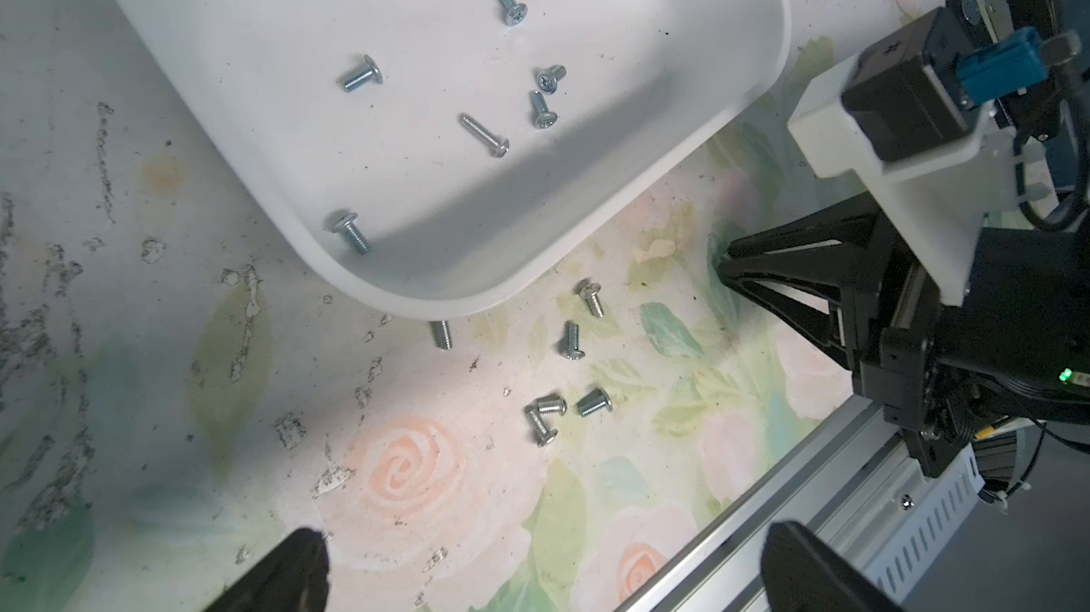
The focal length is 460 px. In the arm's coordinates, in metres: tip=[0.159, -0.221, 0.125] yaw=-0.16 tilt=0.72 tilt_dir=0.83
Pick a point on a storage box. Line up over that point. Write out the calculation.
Storage box: pixel (147, 31)
Spot straight below the gripper: (432, 421)
Gap right in the image ≈ -0.087 m
Gap up in the image ≈ 0.108 m
Image right, in the arm's axes = (cos(yaw), sin(yaw)) = (cos(-0.16), sin(-0.16)) = (0.987, -0.159)
Image up, in the arm's axes = (-sin(yaw), cos(yaw)) = (0.159, 0.987)
Move = gap right × image right + gap up × image up = -0.087 × (0.987, -0.159) + 0.108 × (0.159, 0.987) = (-0.069, 0.120) m
Goal = tip + move = (0.159, -0.221) + (-0.069, 0.120) = (0.090, -0.101) m
Length of the move = √((-0.069)² + 0.120²) = 0.138 m
Already lined up (within 0.02 m)? 0.138 ≥ 0.02, so no
